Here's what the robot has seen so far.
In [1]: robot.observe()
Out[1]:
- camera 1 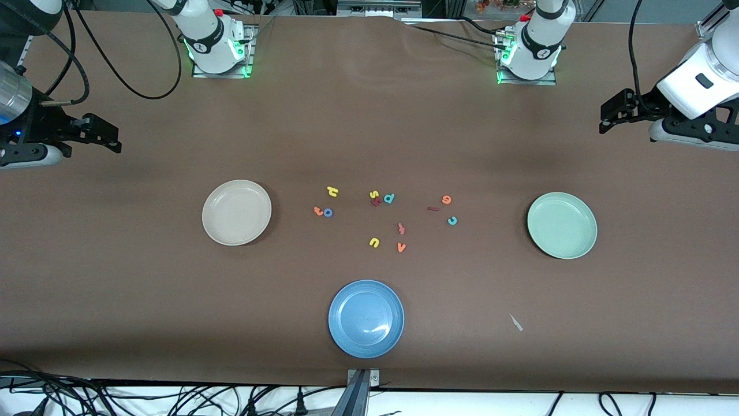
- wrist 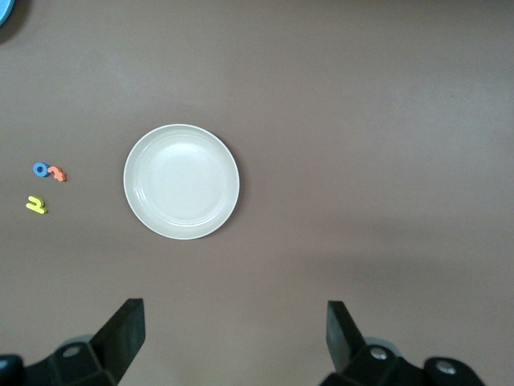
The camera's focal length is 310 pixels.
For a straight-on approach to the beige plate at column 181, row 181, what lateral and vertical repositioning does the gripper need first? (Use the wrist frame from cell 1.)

Left: 121 millimeters, up: 37 millimeters

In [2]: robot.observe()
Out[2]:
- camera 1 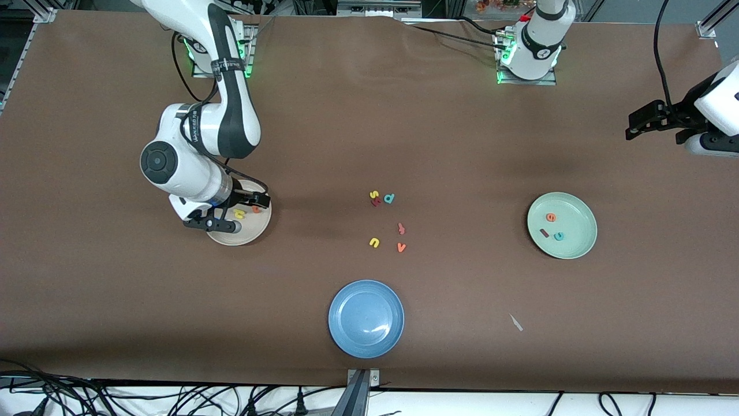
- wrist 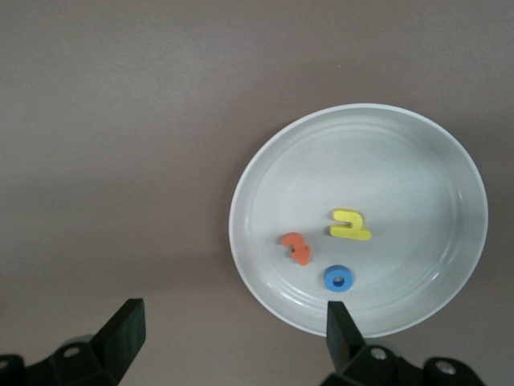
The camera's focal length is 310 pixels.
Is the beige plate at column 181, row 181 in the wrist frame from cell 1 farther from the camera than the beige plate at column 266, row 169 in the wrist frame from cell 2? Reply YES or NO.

YES

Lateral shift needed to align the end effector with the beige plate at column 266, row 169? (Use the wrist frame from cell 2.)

Right: 17 millimeters

